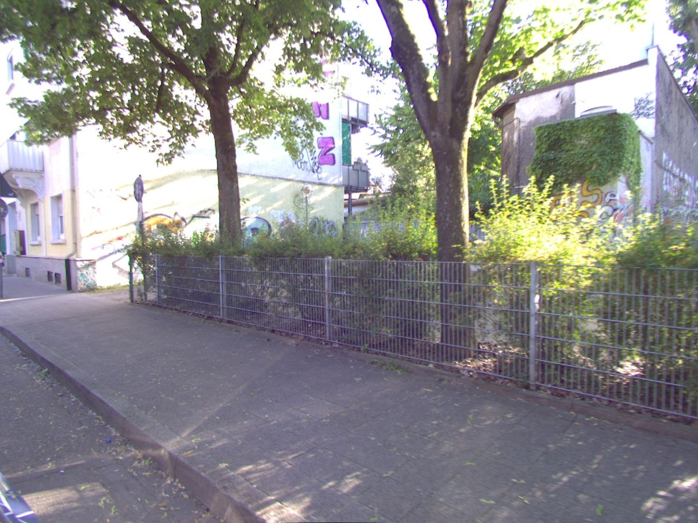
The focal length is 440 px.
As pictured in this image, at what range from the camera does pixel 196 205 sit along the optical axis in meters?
15.1

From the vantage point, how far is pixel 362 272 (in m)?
5.71

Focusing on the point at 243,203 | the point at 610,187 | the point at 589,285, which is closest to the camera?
the point at 589,285

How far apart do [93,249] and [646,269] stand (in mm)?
13665

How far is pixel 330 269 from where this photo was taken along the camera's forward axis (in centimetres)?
541

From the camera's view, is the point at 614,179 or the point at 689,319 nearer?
the point at 689,319

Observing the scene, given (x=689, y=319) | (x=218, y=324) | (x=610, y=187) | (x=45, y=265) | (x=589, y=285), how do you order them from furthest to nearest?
(x=45, y=265) > (x=610, y=187) > (x=218, y=324) > (x=589, y=285) > (x=689, y=319)

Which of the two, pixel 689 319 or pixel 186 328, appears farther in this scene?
pixel 186 328

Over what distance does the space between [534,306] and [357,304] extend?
2.00 m

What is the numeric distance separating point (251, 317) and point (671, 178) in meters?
20.1

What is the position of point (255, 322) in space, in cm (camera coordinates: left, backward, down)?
(164, -761, 104)

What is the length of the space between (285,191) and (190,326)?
11.2m

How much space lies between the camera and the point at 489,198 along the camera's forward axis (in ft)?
51.0

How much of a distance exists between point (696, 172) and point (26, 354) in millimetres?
32603

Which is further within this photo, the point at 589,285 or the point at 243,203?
the point at 243,203

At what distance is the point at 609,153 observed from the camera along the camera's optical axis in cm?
1289

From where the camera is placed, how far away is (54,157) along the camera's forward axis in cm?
1418

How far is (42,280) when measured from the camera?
15.2 meters

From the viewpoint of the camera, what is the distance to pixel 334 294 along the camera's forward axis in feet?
17.8

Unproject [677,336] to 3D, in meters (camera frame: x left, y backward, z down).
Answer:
(-2.71, -3.69, 0.61)

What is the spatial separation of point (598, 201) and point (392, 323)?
1086 centimetres

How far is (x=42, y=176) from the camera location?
599 inches

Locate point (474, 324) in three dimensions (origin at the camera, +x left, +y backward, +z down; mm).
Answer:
(-1187, -4152, 576)
